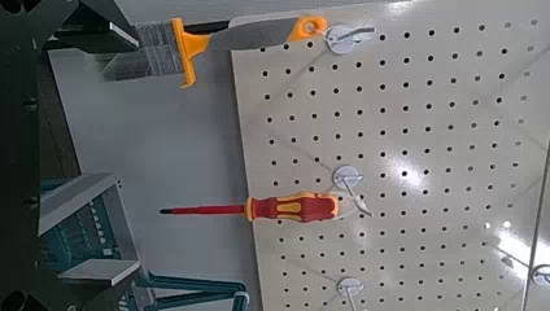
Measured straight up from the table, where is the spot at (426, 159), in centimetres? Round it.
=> Its height is 3 centimetres.
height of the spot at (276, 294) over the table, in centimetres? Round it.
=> Its height is 3 centimetres.
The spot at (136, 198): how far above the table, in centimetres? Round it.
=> It's 0 centimetres up.
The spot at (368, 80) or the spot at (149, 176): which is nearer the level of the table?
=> The spot at (149, 176) is lower.
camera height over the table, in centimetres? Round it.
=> It's 39 centimetres up.
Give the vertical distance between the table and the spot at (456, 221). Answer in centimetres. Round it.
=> It's 3 centimetres up.
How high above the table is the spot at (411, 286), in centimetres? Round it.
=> Its height is 3 centimetres.
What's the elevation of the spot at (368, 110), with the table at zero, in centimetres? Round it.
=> Its height is 3 centimetres.
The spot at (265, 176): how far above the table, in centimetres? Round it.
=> Its height is 3 centimetres.
